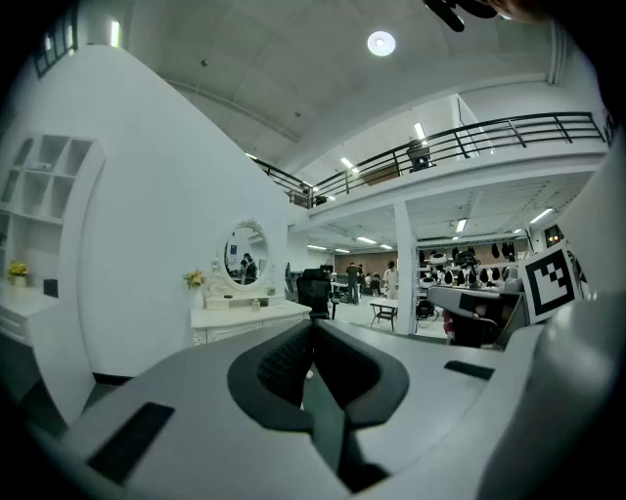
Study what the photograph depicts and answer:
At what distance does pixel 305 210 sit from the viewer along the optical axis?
4.34 meters

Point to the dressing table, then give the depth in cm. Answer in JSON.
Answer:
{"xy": [249, 316], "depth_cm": 101.6}

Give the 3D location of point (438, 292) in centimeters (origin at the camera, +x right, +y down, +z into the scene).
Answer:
(18.4, 6.6, 17.5)

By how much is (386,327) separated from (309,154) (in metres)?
6.18

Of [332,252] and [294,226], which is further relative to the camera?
[332,252]

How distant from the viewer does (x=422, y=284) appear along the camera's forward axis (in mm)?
2270

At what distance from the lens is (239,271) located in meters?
1.36

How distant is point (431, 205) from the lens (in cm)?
264.4

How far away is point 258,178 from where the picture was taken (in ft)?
5.16

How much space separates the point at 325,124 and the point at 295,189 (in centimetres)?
248.5

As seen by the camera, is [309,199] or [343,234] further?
[343,234]

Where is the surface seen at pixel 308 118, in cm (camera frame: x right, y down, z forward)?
(-14.1, -425.3, 395.2)

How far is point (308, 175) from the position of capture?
6532mm

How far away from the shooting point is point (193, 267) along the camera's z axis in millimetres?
1036

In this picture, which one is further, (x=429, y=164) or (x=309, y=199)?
(x=309, y=199)

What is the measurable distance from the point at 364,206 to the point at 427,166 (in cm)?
174.8

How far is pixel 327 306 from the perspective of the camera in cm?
220.5

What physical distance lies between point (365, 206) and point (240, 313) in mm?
3123
